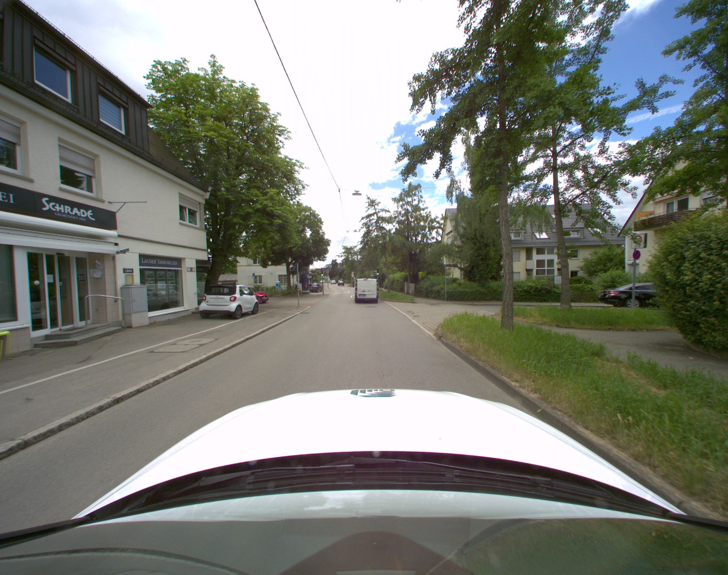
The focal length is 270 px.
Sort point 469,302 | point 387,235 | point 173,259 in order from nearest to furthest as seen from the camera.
1. point 173,259
2. point 469,302
3. point 387,235

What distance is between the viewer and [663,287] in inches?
242

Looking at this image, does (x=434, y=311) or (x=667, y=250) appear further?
(x=434, y=311)

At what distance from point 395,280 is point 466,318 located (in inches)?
1222

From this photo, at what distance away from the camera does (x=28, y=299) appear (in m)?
6.77

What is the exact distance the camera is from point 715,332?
4915 millimetres

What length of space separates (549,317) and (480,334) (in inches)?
228

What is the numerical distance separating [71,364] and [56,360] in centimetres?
61

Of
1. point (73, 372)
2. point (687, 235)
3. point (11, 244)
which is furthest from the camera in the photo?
point (11, 244)

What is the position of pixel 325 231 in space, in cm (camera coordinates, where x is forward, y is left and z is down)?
(3268, 525, -646)

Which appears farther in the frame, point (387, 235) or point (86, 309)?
point (387, 235)

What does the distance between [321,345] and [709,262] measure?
25.9 ft

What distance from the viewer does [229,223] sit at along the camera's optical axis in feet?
57.5

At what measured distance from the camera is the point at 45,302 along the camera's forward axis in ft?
24.1

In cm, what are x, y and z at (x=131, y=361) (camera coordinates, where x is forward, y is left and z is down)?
(563, 490, 154)

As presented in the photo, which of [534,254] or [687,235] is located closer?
[687,235]

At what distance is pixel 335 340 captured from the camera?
289 inches

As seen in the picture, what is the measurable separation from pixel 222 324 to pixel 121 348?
3737 mm

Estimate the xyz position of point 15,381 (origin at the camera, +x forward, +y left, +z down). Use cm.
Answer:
(460, 596, 160)

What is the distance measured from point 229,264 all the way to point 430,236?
77.3 feet

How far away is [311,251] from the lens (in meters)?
32.7

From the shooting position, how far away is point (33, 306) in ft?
22.7

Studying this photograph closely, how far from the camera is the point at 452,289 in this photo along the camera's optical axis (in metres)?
22.1
